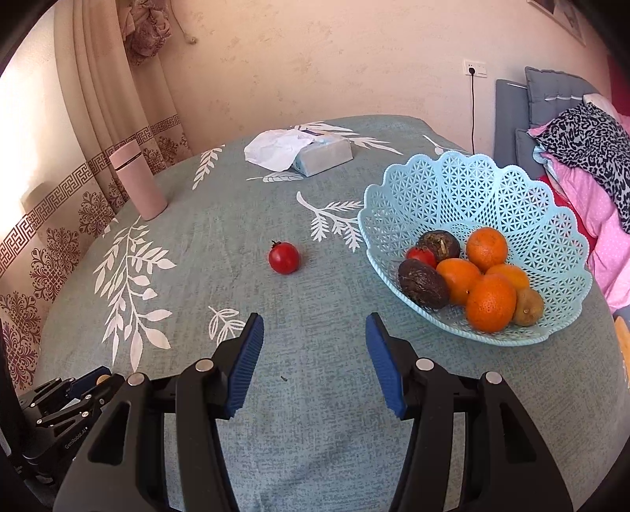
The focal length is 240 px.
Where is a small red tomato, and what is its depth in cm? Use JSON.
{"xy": [284, 258], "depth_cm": 22.1}
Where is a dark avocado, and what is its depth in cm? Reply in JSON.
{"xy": [423, 284], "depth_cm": 13.5}
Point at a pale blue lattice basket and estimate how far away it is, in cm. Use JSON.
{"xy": [473, 189], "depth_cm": 22.2}
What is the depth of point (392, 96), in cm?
92.6
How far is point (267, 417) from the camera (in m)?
0.137
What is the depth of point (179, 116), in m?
0.890
